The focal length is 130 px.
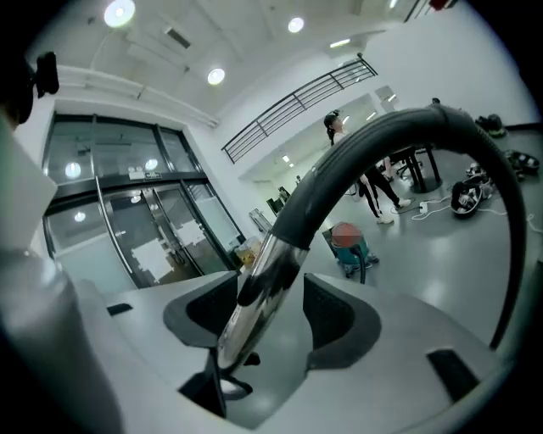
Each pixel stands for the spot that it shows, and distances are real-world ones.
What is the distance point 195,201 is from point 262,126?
3234mm

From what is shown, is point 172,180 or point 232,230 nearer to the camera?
point 172,180

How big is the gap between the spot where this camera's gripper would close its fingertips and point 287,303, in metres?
1.53

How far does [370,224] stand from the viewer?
1593 millimetres

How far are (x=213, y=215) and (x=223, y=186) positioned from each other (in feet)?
2.97

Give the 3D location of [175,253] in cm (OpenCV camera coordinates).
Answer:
(-157.1, 69.9, 181.0)

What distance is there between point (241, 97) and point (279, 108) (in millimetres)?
1607

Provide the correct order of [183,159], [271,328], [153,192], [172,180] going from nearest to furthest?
[271,328], [153,192], [172,180], [183,159]

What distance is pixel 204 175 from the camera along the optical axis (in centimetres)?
336.9

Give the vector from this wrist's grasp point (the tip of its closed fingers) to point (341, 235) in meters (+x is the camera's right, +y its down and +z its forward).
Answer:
(0.694, 0.165, 1.004)

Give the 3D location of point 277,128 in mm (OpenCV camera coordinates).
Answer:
(259, -2728, 3725)

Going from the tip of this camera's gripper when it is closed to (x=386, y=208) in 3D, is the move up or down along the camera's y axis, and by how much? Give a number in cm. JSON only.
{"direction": "up", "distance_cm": 10.4}

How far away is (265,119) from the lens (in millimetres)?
3749

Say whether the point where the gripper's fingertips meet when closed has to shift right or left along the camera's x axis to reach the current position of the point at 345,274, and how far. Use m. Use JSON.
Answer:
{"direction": "right", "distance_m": 0.806}

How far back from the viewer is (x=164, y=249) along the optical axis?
1.68m

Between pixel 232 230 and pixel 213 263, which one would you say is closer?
pixel 213 263

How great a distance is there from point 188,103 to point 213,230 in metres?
4.08

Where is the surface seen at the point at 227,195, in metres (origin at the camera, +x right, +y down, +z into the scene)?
(-1.142, -0.468, 3.437)

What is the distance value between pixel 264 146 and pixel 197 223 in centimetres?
312.4

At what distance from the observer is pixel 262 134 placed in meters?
3.96

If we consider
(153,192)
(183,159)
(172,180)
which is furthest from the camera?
(183,159)

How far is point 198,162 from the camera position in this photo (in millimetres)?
3383

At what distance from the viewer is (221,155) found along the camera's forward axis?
13.691ft

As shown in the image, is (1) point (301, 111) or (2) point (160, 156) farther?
(1) point (301, 111)

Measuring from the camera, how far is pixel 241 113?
3907 millimetres

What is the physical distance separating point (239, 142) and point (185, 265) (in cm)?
417.8

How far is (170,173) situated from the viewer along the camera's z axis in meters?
2.34
